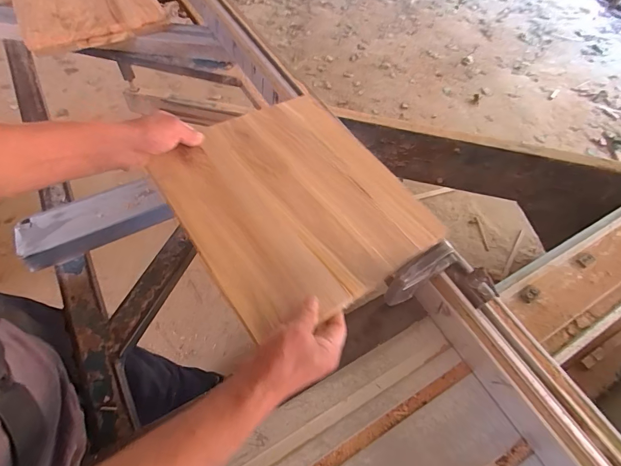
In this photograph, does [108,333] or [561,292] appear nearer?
[108,333]

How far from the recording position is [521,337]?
47.5 centimetres

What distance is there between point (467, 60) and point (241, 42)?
87.21 inches

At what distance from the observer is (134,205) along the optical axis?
1.930 ft

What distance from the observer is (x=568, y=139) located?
82.61 inches

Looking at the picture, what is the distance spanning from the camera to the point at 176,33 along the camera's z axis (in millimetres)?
857

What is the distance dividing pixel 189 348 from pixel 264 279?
1.007 metres

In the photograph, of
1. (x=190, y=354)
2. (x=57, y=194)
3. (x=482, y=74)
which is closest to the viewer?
(x=57, y=194)

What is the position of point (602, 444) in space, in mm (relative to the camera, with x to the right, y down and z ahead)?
(314, 228, 416)

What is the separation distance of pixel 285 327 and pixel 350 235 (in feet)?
0.565

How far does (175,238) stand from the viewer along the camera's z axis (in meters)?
0.607

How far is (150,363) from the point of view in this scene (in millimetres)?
730

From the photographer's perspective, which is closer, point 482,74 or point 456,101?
point 456,101

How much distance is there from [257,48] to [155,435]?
0.738 meters

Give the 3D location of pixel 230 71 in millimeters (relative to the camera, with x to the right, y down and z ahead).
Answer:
(-200, -400, 864)

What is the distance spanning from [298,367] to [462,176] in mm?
1154

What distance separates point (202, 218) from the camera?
18.51 inches

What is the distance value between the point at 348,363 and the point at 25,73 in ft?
3.212

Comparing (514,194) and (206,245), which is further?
(514,194)

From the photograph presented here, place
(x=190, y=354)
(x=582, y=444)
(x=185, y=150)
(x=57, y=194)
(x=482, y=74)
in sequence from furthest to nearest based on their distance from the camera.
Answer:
1. (x=482, y=74)
2. (x=190, y=354)
3. (x=57, y=194)
4. (x=185, y=150)
5. (x=582, y=444)

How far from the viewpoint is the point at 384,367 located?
0.496 meters

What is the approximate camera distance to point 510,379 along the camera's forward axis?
1.479 feet

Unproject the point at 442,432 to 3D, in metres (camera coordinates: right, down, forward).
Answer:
(0.160, 0.243, 0.461)
